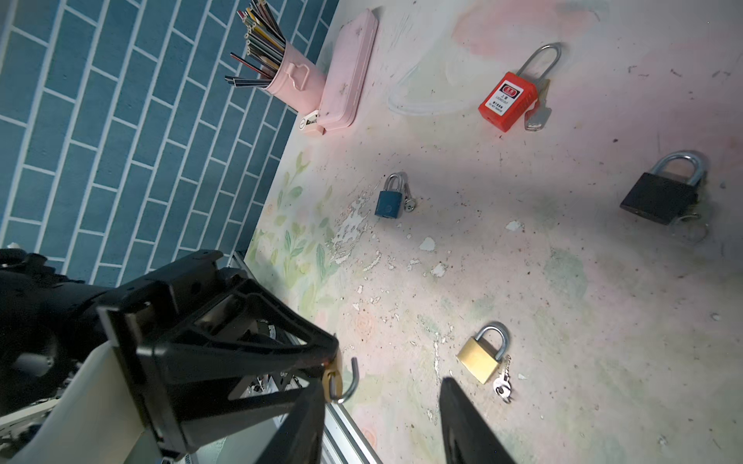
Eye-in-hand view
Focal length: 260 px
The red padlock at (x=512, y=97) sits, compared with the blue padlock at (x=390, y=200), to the right in the photo.
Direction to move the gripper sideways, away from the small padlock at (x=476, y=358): left.
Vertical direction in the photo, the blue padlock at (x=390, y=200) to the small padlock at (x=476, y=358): down.
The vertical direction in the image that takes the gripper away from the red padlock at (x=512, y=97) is down.
